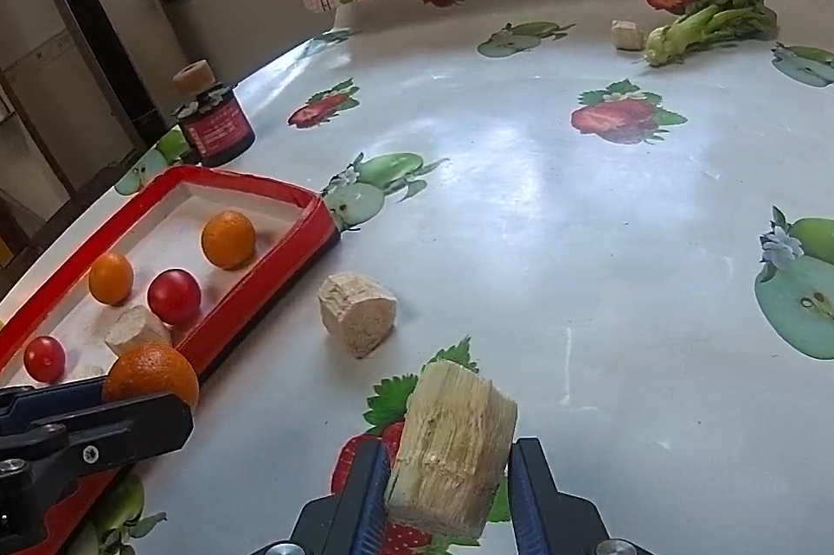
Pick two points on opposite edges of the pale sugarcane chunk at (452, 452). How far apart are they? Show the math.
True size ≈ 3.8 cm
Endpoints: (432, 534), (472, 372)
Size in pixels = √((472 − 432)² + (534 − 372)²) = 167 px
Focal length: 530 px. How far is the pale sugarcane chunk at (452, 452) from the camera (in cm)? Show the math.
Depth = focal length × true size ÷ size in pixels = 530 × 3.8 ÷ 167 = 12.1 cm
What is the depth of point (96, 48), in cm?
143.5
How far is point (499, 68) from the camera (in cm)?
41.0
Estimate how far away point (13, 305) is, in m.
0.353
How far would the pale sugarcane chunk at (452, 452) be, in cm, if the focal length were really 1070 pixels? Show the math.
Depth = focal length × true size ÷ size in pixels = 1070 × 3.8 ÷ 167 = 24.3 cm
